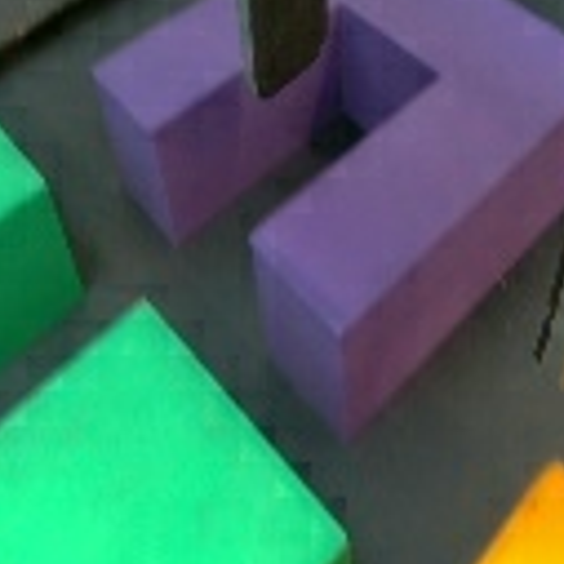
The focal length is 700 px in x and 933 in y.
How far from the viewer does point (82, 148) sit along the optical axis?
8.96 inches

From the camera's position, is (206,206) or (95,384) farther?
(206,206)

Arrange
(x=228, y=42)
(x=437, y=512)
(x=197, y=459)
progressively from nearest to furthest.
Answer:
(x=197, y=459) → (x=437, y=512) → (x=228, y=42)

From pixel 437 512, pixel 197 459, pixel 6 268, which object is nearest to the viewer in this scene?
pixel 197 459

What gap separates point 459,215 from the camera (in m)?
0.153

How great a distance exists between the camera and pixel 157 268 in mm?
197

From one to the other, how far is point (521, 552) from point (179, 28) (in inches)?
5.80

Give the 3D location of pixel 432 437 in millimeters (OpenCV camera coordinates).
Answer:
(35, 27, 158)

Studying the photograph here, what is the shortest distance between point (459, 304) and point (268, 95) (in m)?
0.062

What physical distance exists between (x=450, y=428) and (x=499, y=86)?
0.068 m

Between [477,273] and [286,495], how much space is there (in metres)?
0.074

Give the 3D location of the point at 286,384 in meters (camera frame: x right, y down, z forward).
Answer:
(0.001, 0.019, 0.171)

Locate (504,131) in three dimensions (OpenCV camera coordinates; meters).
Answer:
(0.054, -0.028, 0.167)

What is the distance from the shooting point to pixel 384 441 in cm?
15.9

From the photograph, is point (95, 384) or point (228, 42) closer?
point (95, 384)

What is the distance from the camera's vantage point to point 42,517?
12.5cm

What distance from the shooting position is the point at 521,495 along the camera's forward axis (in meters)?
0.148

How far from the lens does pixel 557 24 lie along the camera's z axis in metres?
0.218

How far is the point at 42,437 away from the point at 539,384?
11.0 centimetres

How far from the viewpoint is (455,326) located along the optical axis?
174 mm

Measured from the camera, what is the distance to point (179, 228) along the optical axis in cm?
19.9

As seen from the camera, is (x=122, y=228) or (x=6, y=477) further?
(x=122, y=228)

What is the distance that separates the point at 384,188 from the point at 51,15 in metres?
0.154
